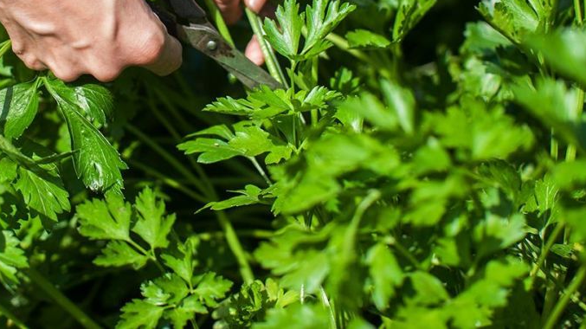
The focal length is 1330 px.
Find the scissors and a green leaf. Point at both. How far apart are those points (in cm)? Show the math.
Scissors: pixel (195, 17), depth ≈ 70.5 cm
Green leaf: pixel (90, 142), depth ≈ 67.7 cm
Offset across the image ≈ 8.5 cm
Depth offset = 70.5 - 67.7 = 2.8 cm
Straight-line distance = √(offset across the image² + depth offset²) = √(8.5² + 2.8²) = 8.9 cm
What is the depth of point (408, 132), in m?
0.54
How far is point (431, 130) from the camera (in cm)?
55.3
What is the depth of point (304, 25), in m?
0.68
